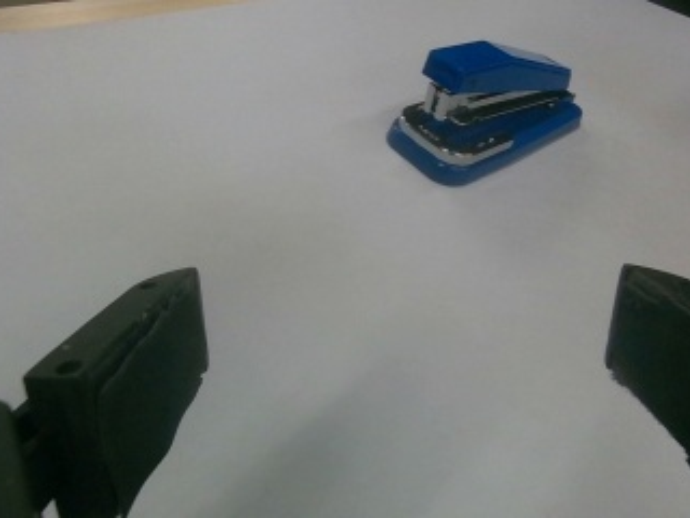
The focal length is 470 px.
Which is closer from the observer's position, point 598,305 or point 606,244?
point 598,305

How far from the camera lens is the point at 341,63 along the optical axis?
12.82 inches

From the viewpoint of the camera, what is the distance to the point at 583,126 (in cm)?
30.6

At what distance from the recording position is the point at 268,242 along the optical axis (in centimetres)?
20.2

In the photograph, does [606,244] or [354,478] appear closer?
[354,478]

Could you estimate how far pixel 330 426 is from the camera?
150 millimetres

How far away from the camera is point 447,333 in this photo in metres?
0.180

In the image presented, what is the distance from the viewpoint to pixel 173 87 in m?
0.279

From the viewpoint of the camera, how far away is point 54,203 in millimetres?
204

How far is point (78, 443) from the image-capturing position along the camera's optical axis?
0.061 metres

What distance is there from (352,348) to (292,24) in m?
0.289

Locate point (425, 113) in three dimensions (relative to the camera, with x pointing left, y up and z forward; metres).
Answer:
(-0.045, 0.081, 0.257)

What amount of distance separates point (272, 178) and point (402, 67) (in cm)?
15.8

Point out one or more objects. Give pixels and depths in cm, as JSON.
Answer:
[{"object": "stapler", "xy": [486, 111], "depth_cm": 24.9}]

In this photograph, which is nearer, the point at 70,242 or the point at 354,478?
the point at 354,478

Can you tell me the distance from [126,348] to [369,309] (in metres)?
0.123

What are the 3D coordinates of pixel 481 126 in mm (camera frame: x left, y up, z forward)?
(-76, 73, 255)

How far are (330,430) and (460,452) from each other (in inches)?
1.66
